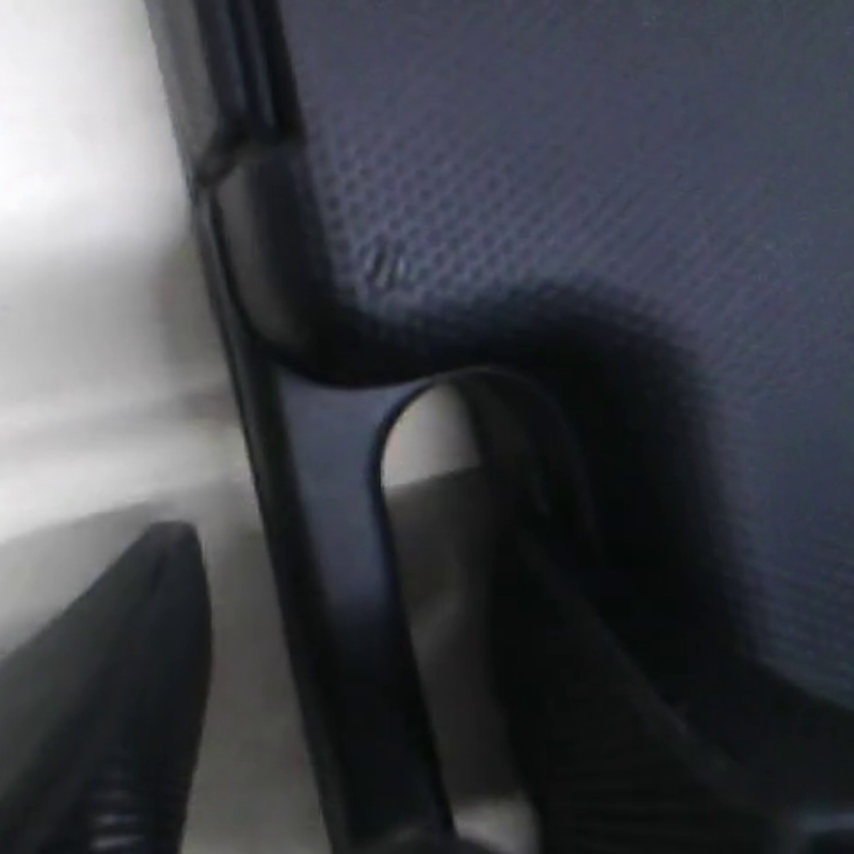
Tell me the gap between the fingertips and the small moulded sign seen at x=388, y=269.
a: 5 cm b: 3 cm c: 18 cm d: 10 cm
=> a
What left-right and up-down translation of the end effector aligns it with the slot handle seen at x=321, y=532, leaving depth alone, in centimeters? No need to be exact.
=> Left by 0 cm and up by 2 cm.
